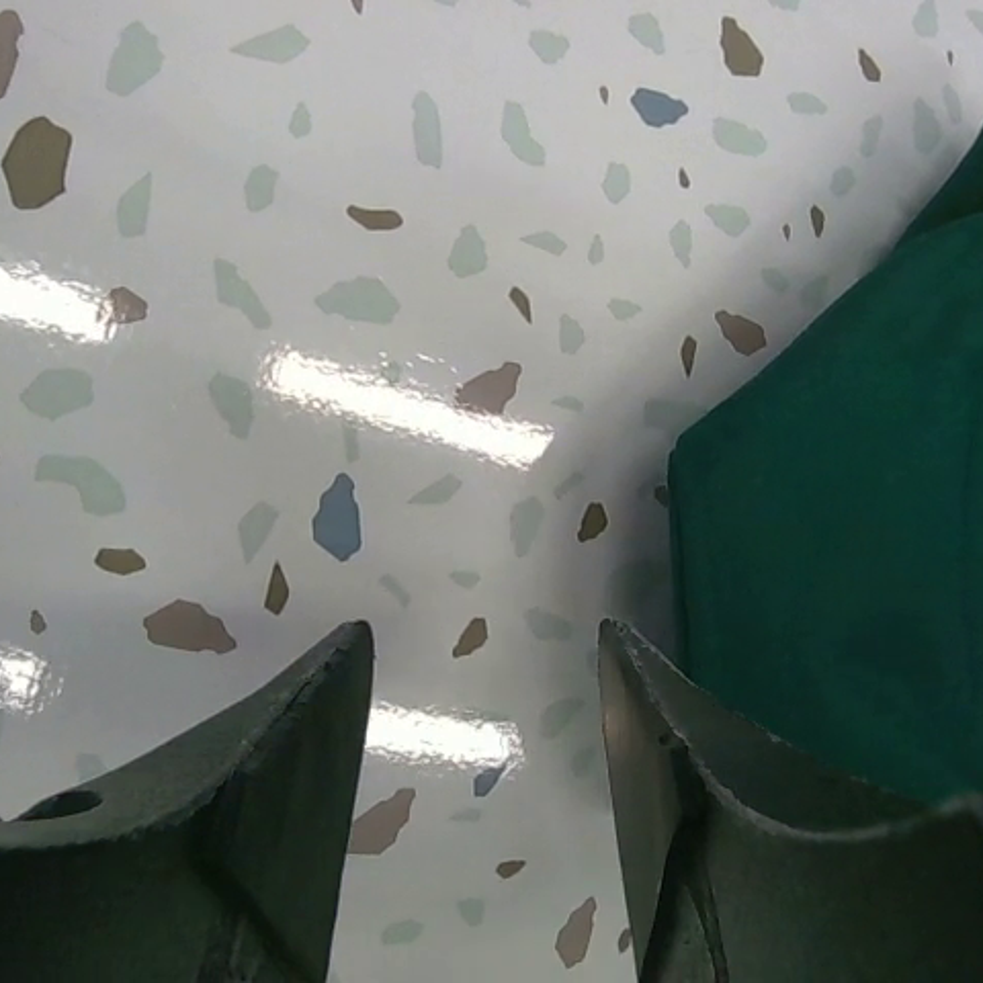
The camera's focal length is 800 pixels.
How big is the sideways gap from the hand to the green fabric @ column 924, row 513, and which way in cm? Leave out the unit. Positive means right. -> 11.1
How far past the fingertips, in the pointing direction, is the green fabric @ column 924, row 513 in cm? Leave out the unit. -> 5.4
